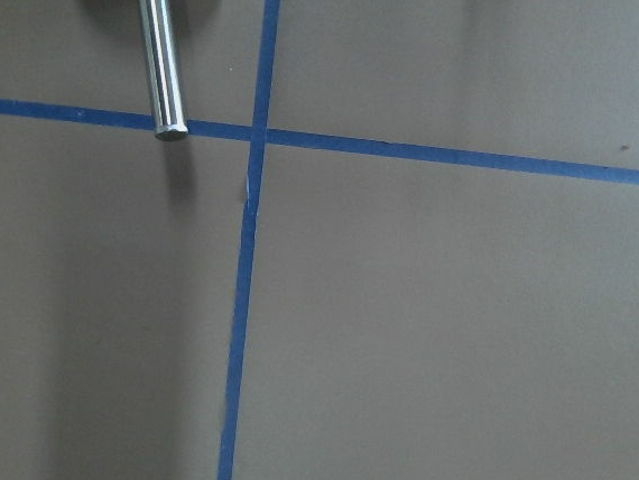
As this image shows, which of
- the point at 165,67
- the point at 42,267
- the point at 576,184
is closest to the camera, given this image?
the point at 165,67

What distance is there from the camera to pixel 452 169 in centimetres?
36.4

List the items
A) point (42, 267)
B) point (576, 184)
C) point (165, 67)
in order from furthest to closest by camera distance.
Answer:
point (576, 184)
point (42, 267)
point (165, 67)

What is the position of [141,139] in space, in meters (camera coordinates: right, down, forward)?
(-0.119, -0.067, 0.349)

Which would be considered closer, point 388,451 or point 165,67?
point 165,67

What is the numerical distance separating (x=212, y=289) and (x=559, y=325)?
0.813 ft

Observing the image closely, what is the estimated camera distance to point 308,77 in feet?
1.168

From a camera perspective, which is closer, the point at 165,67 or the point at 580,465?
the point at 165,67

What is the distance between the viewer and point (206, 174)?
35.2cm

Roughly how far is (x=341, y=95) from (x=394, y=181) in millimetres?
69

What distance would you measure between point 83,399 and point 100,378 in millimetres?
18

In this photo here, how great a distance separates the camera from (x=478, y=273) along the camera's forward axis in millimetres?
367

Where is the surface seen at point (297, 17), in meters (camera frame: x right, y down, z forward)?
(-0.015, -0.151, 0.355)

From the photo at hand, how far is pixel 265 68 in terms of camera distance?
0.354 m

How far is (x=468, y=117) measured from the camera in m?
0.365

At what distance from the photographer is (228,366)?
0.355m

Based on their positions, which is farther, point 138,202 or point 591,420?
point 591,420

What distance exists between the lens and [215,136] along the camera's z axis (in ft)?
1.156

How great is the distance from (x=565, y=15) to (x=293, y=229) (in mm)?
245

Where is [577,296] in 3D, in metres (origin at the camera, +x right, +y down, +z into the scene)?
(0.185, 0.041, 0.372)

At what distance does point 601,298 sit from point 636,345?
44mm

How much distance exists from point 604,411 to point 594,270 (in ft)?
0.337

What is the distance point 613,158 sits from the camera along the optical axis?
37.3 centimetres
